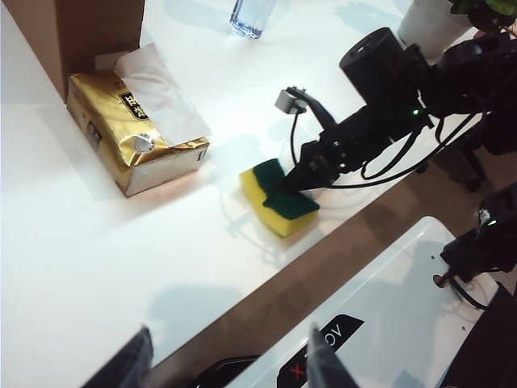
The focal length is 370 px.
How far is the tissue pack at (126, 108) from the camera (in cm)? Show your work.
True size ≈ 14.1 cm
Edge pixels: (102, 71), (172, 178)
Size in pixels = √((172 - 102)² + (178 - 71)²) = 128 px
Depth = focal length × true size / size in pixels = 370 × 14.1 / 128 = 40.8 cm
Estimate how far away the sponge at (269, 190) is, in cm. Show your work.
True size ≈ 10.4 cm
Edge pixels: (250, 169), (303, 227)
Size in pixels = √((303 - 250)² + (227 - 169)²) = 79 px
Depth = focal length × true size / size in pixels = 370 × 10.4 / 79 = 48.7 cm
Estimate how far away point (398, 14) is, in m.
0.971
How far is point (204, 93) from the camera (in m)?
0.545
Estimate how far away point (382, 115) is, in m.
0.401
